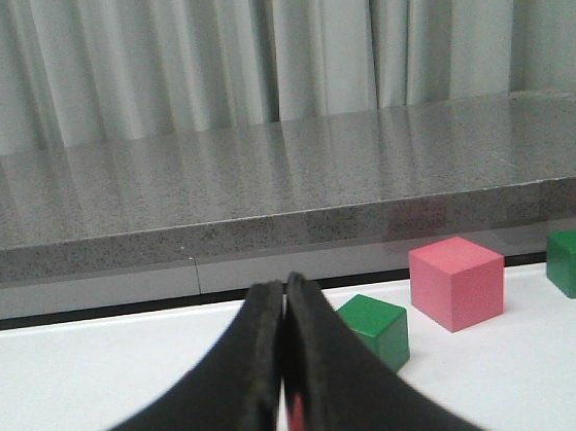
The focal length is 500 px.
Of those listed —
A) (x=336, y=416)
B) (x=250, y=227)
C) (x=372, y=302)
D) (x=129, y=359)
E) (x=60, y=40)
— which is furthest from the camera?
(x=60, y=40)

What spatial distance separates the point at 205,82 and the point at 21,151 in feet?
1.452

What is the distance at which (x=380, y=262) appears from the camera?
569mm

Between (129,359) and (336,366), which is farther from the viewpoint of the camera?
(129,359)

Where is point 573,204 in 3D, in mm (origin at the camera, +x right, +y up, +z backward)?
(303, 12, -543)

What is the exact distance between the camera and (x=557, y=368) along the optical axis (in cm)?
40.9

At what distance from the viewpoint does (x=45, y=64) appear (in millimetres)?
1063

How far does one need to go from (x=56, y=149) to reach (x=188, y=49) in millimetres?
370

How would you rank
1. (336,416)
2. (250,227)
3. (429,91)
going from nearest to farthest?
(336,416)
(250,227)
(429,91)

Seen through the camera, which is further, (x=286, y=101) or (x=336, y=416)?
(x=286, y=101)

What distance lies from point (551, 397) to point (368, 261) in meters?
0.229

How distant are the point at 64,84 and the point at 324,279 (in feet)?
2.687

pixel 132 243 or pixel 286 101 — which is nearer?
pixel 132 243

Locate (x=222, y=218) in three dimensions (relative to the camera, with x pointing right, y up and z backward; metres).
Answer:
(-0.071, -0.003, -0.543)

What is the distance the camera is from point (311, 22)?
3.609ft

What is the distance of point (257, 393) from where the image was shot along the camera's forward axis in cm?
7.3

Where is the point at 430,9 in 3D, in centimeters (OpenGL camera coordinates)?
(30.9, 44.8, -109.4)

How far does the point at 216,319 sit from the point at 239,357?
0.467 metres

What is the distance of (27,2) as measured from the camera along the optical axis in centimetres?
104.7

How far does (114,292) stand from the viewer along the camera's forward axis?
0.570m

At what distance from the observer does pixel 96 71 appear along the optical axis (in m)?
1.114

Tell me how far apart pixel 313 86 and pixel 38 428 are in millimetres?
907

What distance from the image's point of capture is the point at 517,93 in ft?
3.646
